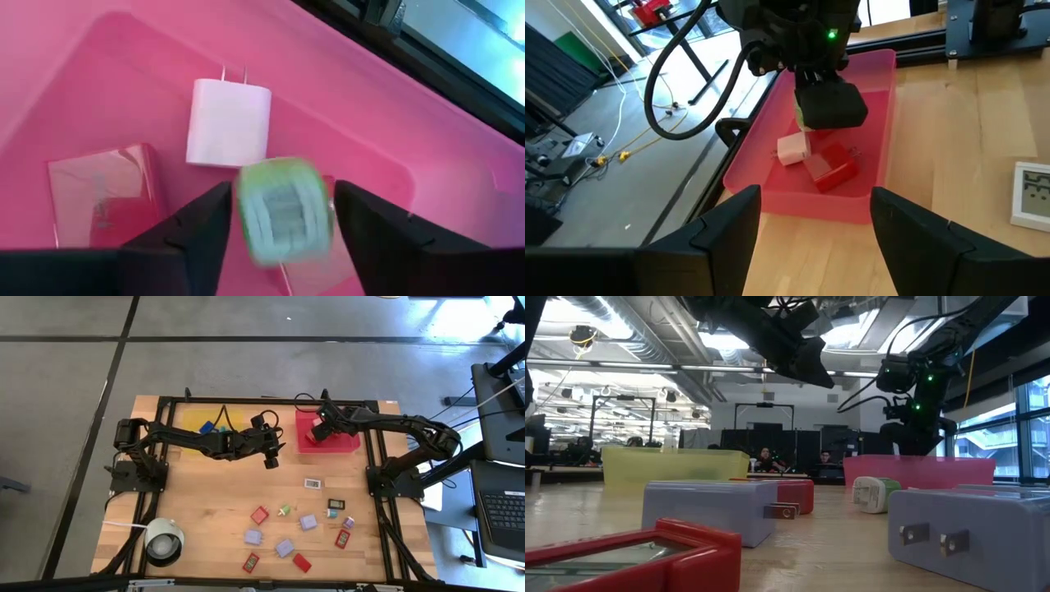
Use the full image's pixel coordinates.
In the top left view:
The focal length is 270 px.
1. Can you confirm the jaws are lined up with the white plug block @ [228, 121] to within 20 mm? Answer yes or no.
No.
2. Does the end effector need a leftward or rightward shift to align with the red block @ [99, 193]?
Left.
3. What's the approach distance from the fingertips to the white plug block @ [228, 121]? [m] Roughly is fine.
0.04 m.
